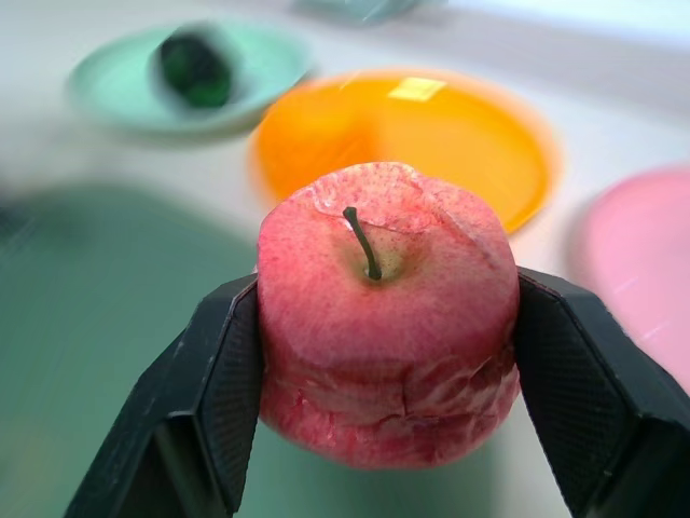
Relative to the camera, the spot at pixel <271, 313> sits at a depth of 82 mm.
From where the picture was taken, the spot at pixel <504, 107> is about 311 mm away.
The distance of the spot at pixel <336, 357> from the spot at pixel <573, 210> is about 242 mm.
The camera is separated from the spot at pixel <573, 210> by 262 mm.
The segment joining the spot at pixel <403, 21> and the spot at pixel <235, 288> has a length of 518 mm.
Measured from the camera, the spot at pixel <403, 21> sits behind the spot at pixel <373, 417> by 422 mm.
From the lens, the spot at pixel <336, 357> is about 74 mm away.
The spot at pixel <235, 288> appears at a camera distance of 84 mm.
